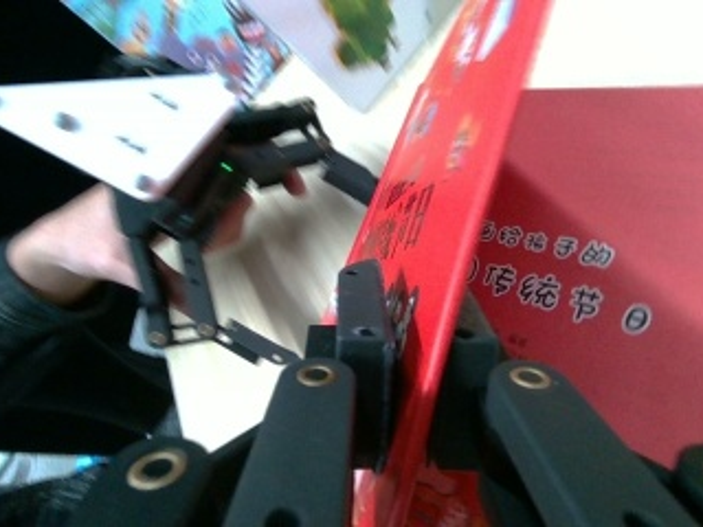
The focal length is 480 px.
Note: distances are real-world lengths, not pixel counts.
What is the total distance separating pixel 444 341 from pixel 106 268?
0.835 ft

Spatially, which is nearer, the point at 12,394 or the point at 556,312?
the point at 556,312

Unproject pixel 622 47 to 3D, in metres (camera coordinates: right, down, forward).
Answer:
(0.122, -0.097, 0.213)

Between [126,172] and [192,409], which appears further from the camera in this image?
[192,409]

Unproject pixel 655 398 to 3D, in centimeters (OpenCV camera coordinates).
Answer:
(9.1, 4.1, 14.3)

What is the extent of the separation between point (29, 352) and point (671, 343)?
44.2cm

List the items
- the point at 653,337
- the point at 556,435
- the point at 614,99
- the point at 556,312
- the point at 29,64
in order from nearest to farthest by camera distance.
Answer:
the point at 556,435, the point at 653,337, the point at 556,312, the point at 614,99, the point at 29,64

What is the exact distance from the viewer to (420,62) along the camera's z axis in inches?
12.01

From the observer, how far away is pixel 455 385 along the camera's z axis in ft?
0.253

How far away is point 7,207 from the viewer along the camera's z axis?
1064 millimetres

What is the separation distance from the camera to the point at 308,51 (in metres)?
0.280

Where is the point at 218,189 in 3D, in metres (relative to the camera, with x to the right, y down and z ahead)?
(-0.067, -0.037, 0.242)

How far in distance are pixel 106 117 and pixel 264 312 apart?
0.153 m

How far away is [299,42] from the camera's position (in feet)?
0.901

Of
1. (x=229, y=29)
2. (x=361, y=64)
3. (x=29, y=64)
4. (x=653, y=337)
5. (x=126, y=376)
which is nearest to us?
(x=653, y=337)

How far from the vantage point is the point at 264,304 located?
1.002 feet

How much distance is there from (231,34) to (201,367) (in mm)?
254

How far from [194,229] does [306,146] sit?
0.238ft

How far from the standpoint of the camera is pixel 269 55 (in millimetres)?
388

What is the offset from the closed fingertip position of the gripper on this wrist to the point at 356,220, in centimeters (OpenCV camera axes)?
(-0.5, -3.2, 16.9)

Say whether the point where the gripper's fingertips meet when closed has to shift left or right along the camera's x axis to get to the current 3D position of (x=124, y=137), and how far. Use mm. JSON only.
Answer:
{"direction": "left", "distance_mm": 96}

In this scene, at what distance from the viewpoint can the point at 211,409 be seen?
0.294 meters

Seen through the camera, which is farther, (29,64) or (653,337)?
(29,64)

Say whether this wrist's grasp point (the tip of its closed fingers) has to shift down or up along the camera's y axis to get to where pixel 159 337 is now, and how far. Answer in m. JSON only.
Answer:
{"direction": "down", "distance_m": 0.030}

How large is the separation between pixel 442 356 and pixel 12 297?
366 millimetres

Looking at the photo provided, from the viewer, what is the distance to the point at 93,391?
521mm

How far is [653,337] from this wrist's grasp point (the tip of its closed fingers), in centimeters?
9.6
